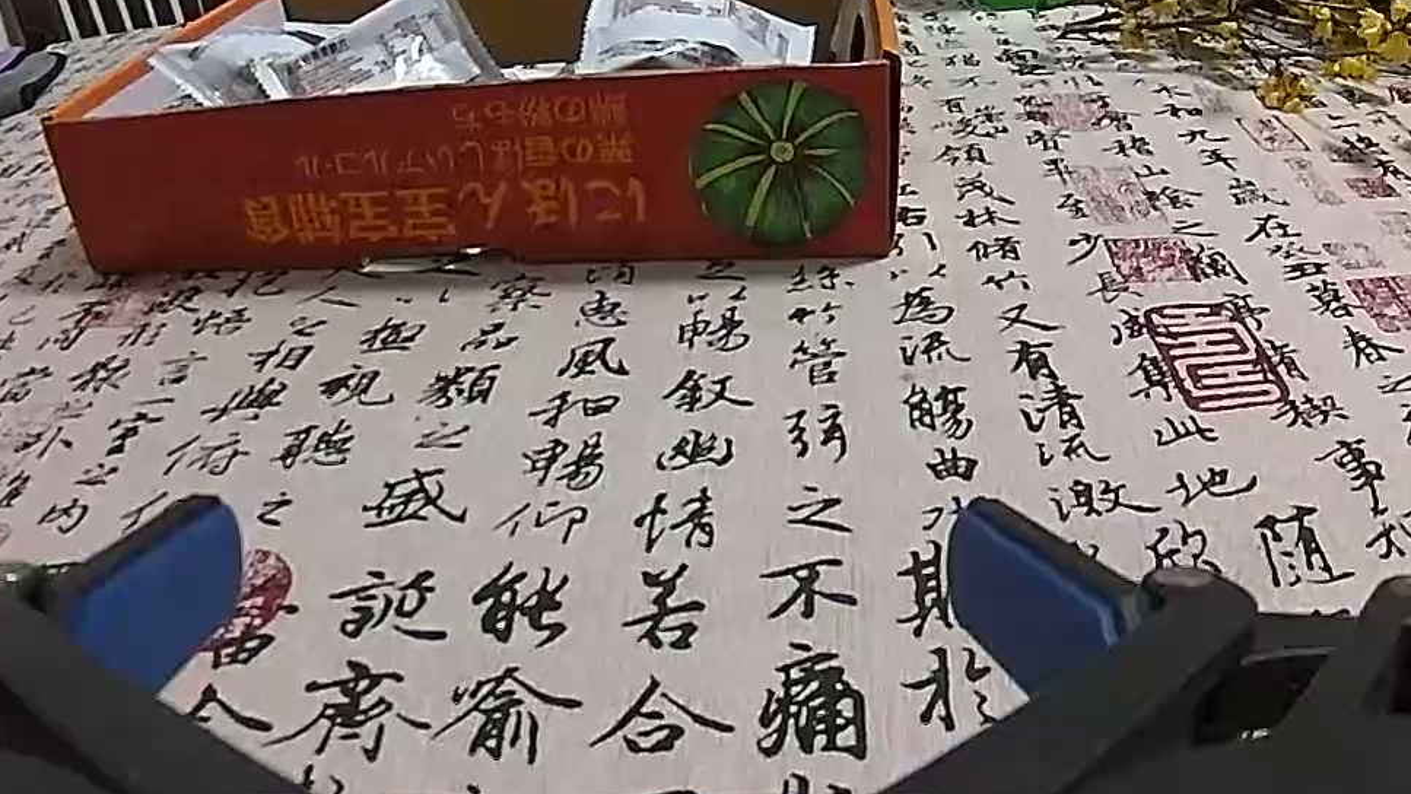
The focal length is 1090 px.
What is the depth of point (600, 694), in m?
0.212
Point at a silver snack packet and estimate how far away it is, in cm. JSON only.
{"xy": [639, 24], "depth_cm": 36.5}
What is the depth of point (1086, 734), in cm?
6.4
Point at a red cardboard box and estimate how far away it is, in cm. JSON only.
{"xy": [737, 162], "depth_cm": 35.4}
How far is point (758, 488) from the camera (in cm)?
26.5
